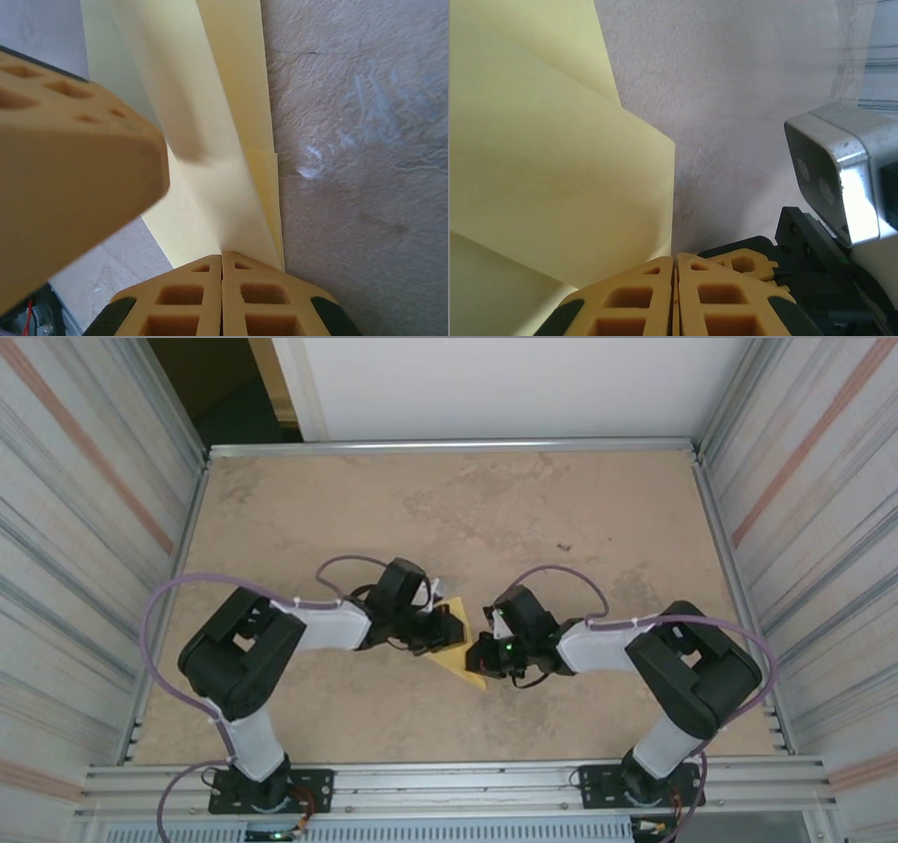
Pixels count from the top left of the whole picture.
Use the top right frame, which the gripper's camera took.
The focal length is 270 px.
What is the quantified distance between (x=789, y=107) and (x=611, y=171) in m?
0.181

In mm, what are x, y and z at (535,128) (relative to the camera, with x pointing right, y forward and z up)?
(-35, 70, 10)

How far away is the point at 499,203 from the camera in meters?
0.067

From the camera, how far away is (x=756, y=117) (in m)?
0.178

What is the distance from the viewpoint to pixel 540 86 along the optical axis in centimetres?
7.1

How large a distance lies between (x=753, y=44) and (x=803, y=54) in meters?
0.094

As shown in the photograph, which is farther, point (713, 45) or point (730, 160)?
point (730, 160)

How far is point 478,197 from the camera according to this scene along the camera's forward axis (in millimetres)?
63

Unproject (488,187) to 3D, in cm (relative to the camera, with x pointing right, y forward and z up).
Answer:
(-4.4, 6.4, -0.5)

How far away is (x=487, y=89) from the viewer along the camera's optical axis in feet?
0.207

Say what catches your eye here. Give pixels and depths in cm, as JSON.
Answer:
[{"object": "yellow paper", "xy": [555, 175], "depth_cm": 7.5}]

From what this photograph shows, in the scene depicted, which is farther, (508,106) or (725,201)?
(725,201)

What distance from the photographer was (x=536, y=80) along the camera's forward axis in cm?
7.1

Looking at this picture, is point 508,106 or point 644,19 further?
point 644,19

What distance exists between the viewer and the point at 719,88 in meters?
0.138

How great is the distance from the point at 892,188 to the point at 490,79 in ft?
0.360

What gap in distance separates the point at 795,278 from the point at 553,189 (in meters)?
0.099

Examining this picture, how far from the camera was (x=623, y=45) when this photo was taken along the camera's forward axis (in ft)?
0.295
